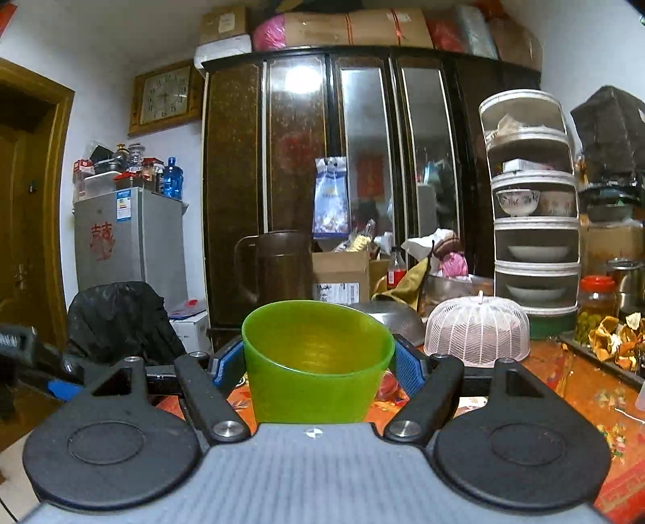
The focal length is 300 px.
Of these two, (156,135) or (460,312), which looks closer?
(460,312)

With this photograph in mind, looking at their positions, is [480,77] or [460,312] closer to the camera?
[460,312]

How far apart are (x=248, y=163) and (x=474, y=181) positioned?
107.0cm

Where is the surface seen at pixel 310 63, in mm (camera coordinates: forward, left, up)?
(1254, 39, 1036)

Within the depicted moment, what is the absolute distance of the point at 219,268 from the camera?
4.482 feet

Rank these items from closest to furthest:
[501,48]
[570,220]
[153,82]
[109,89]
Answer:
[570,220] < [501,48] < [109,89] < [153,82]

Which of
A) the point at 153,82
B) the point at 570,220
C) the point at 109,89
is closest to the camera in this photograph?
the point at 570,220

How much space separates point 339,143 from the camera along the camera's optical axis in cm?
129.0

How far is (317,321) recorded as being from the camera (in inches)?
6.28

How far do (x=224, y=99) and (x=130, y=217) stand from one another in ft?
2.490

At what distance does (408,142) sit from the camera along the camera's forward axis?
1.264 meters

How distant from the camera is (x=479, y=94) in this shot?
119.4 cm

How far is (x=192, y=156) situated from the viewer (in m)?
1.843

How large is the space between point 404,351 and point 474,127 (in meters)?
1.505

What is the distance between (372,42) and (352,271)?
123.4 centimetres

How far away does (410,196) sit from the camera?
1.293 meters

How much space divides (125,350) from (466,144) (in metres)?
1.739

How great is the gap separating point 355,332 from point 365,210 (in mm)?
1196

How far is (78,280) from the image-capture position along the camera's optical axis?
4.337ft

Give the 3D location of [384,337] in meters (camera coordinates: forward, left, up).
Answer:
(0.132, -0.030, -0.031)

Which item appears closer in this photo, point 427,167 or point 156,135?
point 427,167

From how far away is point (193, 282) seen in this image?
74.73 inches

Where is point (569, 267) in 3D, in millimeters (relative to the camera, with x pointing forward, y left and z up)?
(485, -546, 4)
